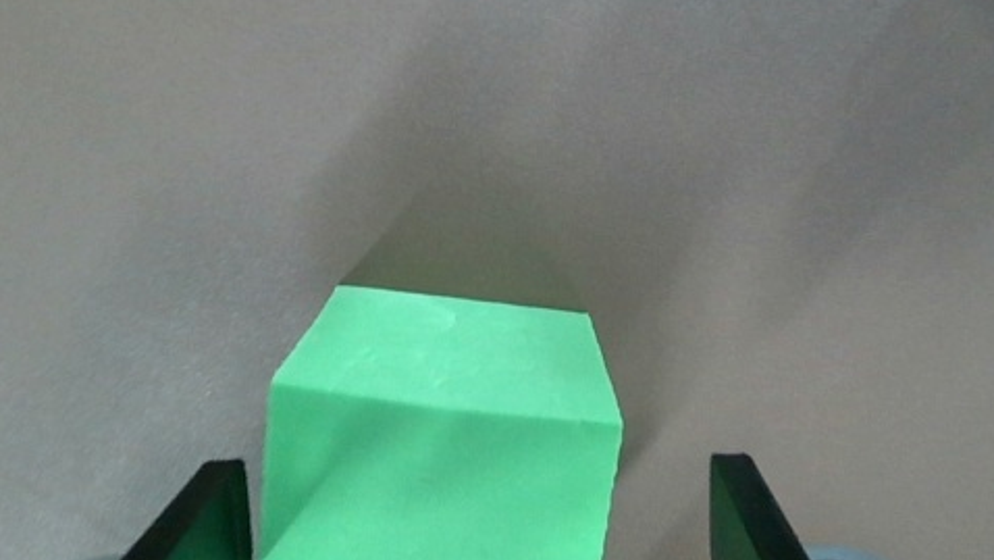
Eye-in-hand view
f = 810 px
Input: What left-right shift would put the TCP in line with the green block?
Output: left: 5 mm
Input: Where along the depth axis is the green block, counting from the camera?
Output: ~138 mm
